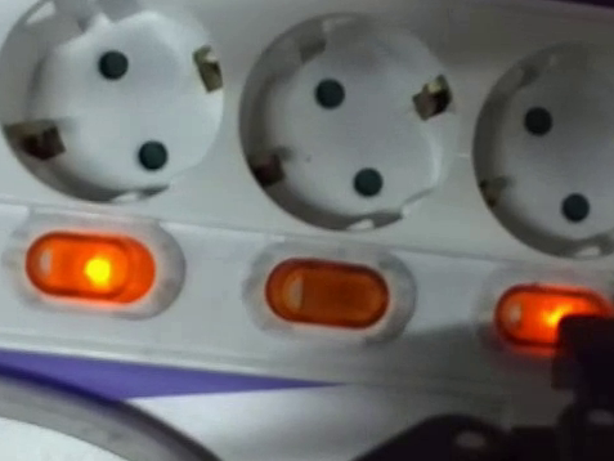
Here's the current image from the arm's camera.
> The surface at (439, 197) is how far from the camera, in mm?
169 mm from the camera.
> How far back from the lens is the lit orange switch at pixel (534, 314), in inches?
It's about 6.7 in away.
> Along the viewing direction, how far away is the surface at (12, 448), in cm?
About 21.0 cm.
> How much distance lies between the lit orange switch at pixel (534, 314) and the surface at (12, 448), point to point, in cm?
I'd say 11.6 cm.
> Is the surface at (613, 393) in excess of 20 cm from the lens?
No.
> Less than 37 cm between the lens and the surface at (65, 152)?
Yes.
